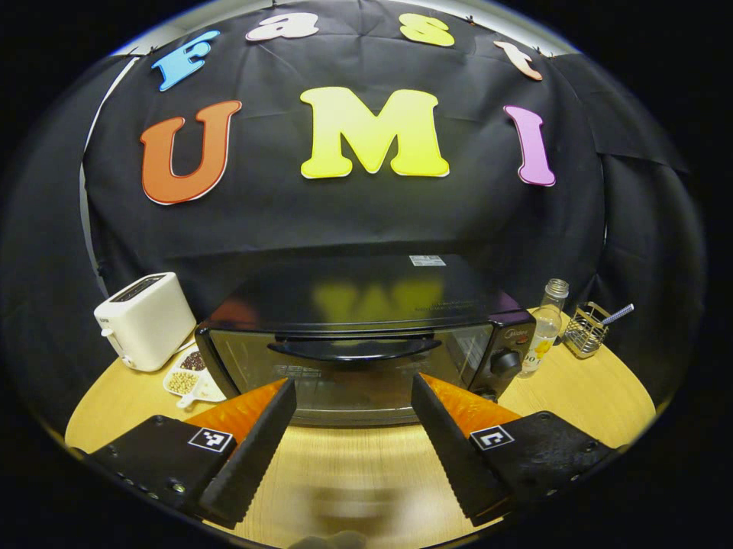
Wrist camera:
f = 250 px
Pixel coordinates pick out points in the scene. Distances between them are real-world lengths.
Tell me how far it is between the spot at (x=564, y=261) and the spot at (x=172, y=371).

107.3 cm

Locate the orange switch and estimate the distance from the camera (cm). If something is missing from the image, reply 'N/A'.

N/A

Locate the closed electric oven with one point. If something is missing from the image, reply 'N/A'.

(x=358, y=343)

